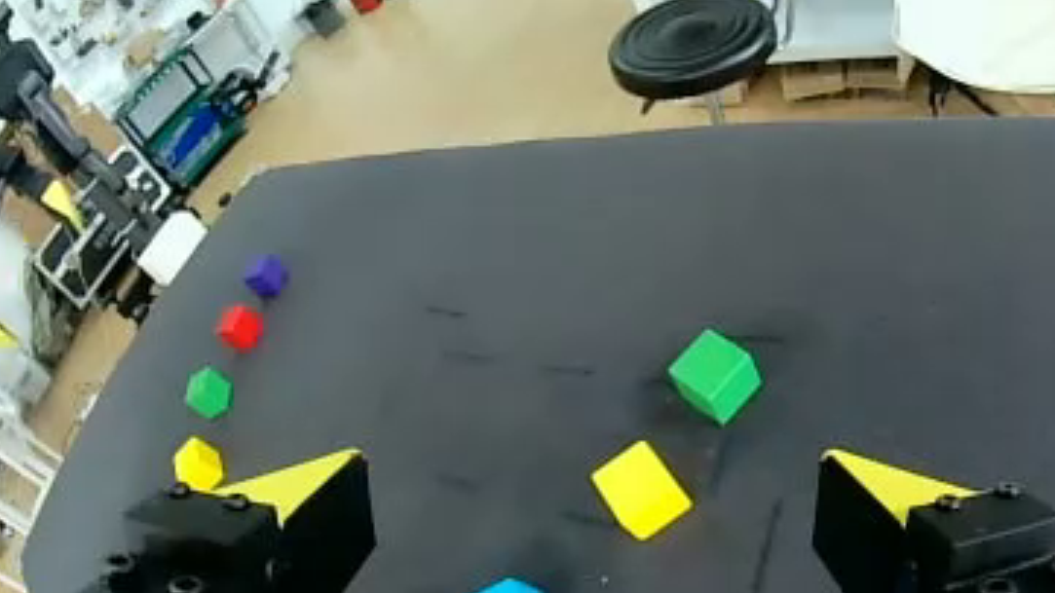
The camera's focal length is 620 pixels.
Can the hand, opened 0.073 m, get around the green cube near (717, 375)? Format: JSON
Answer:
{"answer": true}
Along the viewing direction, how far away is the yellow cube near (638, 486) (meters)? No need to be exact. Format: JSON
Answer:
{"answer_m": 0.26}
